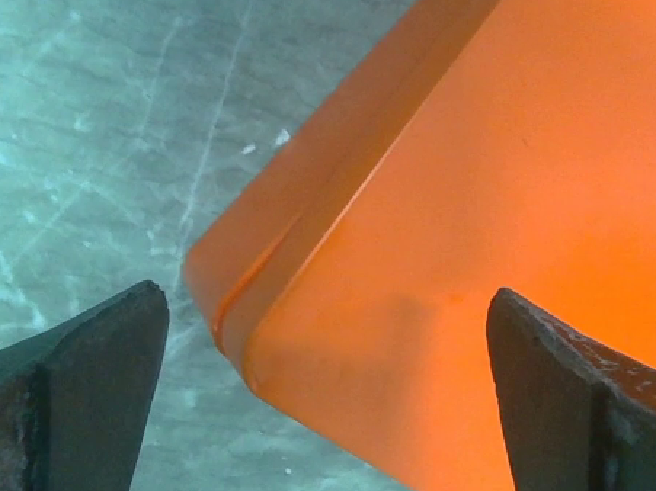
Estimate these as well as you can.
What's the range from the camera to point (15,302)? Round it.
Roughly 0.21 m.

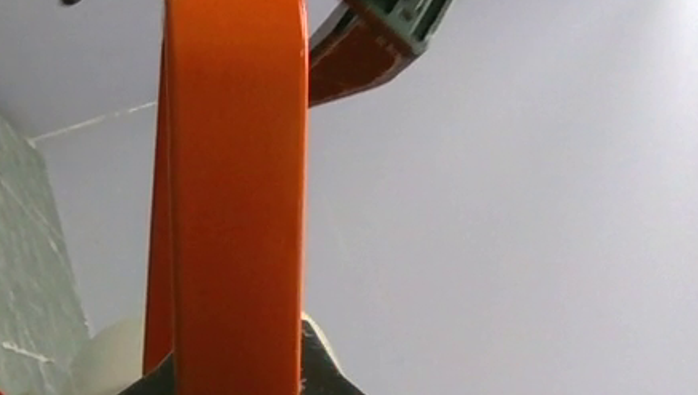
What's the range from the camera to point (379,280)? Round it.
Roughly 0.78 m.

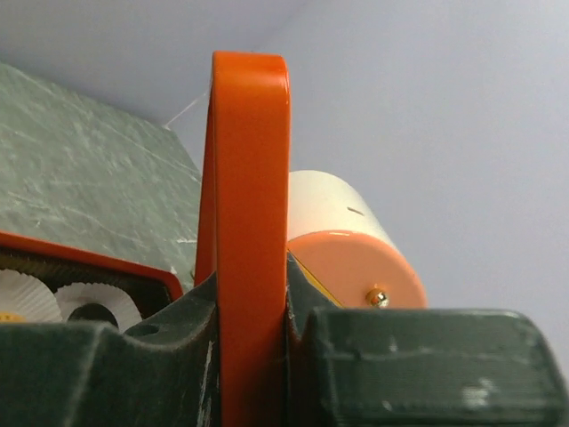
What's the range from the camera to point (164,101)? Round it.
Roughly 0.77 m.

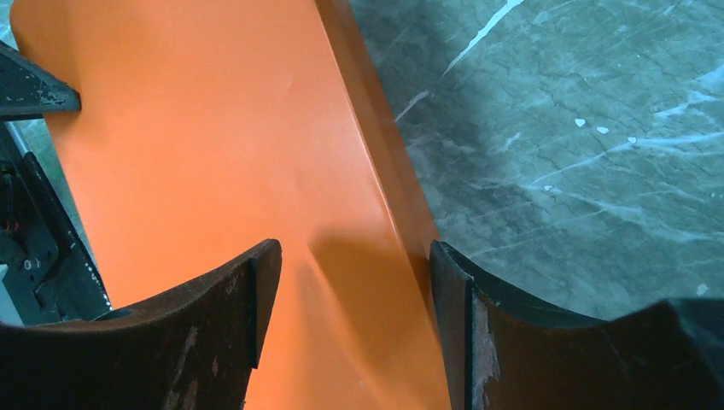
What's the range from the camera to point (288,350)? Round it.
Roughly 0.17 m.

